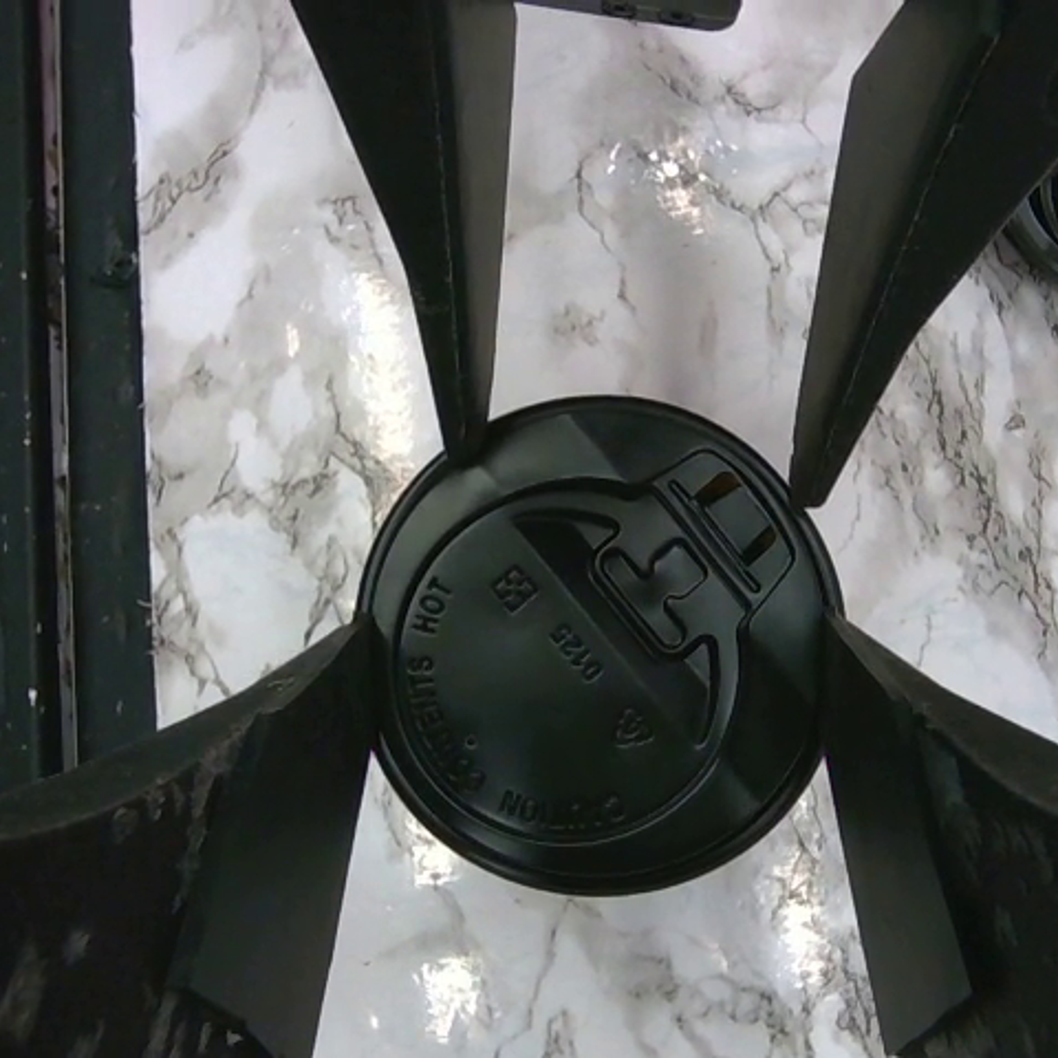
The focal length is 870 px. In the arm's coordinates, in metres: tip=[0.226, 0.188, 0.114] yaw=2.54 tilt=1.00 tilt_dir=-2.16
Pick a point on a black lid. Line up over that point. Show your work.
Black lid: pixel (600, 600)
Where the gripper would land: (599, 647)
Offset right in the image ≈ 0.001 m
Offset up in the image ≈ 0.008 m
Image right, in the arm's axes = (cos(yaw), sin(yaw)) = (cos(2.54), sin(2.54)) = (-0.824, 0.566)
Image up, in the arm's axes = (-sin(yaw), cos(yaw)) = (-0.566, -0.824)
Move = offset right · image right + offset up · image up = 0.001 · (-0.824, 0.566) + 0.008 · (-0.566, -0.824) = (-0.005, -0.006) m
New position = tip + move = (0.226, 0.188) + (-0.005, -0.006) = (0.221, 0.182) m
Distance to move = √((-0.005)² + (-0.006)²) = 0.008 m
Already lined up (within 0.02 m)? 0.008 < 0.02, so yes
